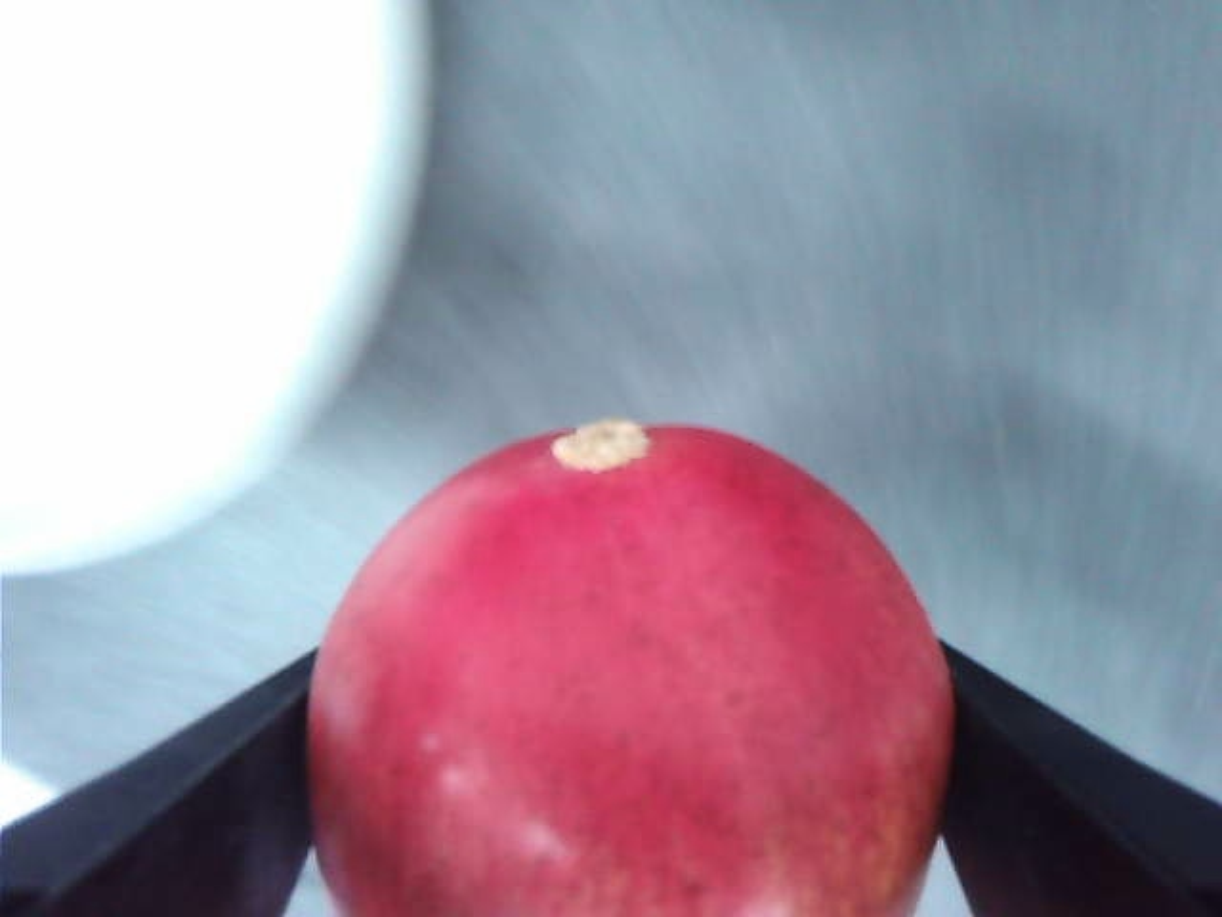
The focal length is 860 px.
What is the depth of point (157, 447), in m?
0.181
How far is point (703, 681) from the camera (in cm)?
7.6
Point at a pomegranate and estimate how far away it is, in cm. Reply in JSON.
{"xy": [631, 679], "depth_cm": 7.6}
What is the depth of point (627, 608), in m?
0.079
